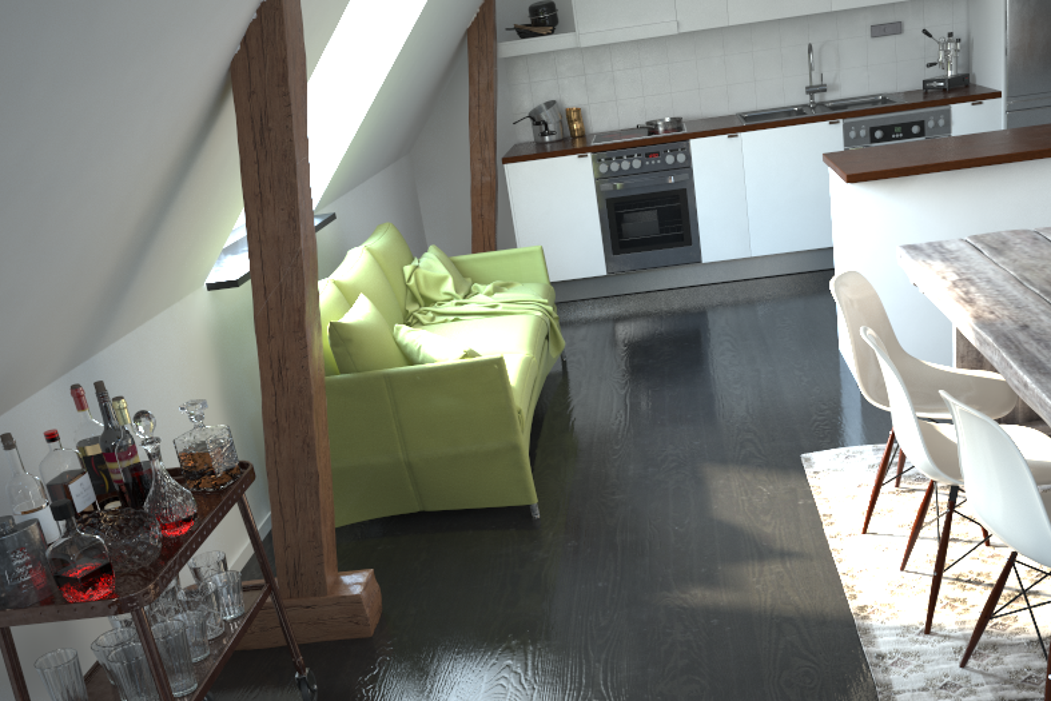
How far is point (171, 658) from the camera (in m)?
2.561
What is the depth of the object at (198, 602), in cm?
284.9
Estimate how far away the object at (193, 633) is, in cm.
275.4
